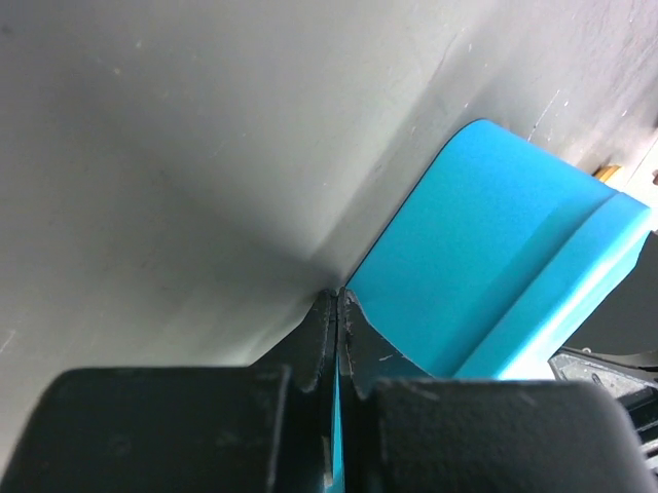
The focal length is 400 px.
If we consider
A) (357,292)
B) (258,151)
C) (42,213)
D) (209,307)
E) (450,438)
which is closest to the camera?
(450,438)

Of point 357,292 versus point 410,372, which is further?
point 357,292

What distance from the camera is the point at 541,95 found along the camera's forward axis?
169 mm

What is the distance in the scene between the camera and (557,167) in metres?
0.12

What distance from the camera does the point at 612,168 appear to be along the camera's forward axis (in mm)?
380

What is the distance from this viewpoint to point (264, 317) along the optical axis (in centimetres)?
12.8

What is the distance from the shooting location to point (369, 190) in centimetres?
12.4

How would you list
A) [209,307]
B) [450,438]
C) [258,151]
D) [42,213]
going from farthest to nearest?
[209,307] > [258,151] > [42,213] > [450,438]

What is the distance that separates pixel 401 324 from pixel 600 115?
0.23m

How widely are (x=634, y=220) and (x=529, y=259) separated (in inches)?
1.12

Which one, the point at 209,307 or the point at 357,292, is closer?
the point at 209,307

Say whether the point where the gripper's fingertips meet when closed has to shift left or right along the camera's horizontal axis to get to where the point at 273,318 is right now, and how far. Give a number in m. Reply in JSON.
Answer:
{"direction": "left", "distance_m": 0.021}

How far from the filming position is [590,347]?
688 millimetres

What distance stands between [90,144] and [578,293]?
0.12m

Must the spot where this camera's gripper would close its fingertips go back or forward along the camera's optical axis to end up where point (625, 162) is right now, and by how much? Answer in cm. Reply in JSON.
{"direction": "forward", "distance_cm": 32.7}

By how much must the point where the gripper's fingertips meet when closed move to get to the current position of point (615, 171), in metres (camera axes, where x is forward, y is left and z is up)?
(0.231, -0.268, 0.092)

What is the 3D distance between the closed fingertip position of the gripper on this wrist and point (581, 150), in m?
0.23

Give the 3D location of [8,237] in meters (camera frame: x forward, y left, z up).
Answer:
(0.061, 0.050, 0.001)

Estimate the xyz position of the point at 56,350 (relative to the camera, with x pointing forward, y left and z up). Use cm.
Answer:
(8.0, 5.6, -2.1)

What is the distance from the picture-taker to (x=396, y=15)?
8.7cm

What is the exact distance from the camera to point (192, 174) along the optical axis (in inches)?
3.02

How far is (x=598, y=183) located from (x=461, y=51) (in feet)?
0.19

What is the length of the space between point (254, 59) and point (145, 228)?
3.8cm

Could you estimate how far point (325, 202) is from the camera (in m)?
0.11

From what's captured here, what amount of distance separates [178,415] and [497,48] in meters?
0.13

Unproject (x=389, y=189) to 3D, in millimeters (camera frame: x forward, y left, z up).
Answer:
(131, -18, 19)
